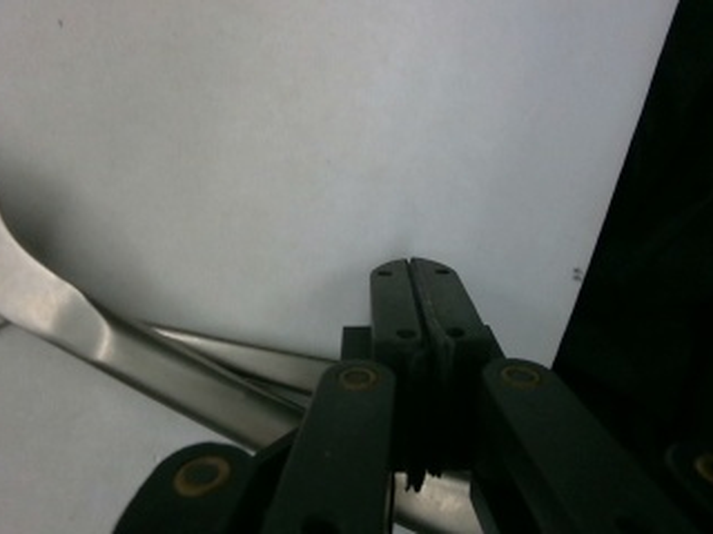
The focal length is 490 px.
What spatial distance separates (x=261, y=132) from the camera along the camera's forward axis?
0.356ft

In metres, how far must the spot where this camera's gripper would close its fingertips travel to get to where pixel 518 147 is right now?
0.044

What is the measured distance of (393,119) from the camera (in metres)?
0.111

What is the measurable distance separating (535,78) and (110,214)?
0.102 metres

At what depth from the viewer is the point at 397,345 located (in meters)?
0.074

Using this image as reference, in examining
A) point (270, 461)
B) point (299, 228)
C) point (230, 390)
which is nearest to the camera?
point (270, 461)

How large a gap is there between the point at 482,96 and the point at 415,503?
0.089 meters

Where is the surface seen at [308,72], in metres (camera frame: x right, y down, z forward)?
(-0.011, -0.044, 0.110)

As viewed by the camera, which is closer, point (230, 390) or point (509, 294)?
point (230, 390)

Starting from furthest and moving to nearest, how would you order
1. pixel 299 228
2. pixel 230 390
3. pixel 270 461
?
pixel 299 228
pixel 230 390
pixel 270 461

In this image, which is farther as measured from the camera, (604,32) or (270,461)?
(604,32)

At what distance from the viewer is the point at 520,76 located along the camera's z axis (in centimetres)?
11.4

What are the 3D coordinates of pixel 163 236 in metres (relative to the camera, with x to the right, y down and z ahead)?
(-0.042, -0.007, 0.106)

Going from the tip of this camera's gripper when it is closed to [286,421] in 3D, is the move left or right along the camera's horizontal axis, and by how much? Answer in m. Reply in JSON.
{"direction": "left", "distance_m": 0.025}

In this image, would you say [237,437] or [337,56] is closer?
[237,437]

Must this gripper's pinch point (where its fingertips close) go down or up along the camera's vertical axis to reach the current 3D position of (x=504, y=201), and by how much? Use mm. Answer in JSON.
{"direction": "up", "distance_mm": 23}

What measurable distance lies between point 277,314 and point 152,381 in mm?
28

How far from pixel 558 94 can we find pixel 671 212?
0.075 meters

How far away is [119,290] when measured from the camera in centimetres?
10.5

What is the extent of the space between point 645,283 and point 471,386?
12.1 cm

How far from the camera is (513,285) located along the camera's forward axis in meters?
0.113

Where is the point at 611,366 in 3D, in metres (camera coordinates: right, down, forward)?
(0.089, 0.035, 0.166)

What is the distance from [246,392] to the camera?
0.087 meters

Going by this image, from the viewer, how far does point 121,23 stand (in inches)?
4.19

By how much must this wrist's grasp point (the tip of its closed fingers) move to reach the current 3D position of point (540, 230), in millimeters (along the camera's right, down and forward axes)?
(31, -16, 1)

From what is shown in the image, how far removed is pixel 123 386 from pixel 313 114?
73 millimetres

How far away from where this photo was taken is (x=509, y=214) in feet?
0.371
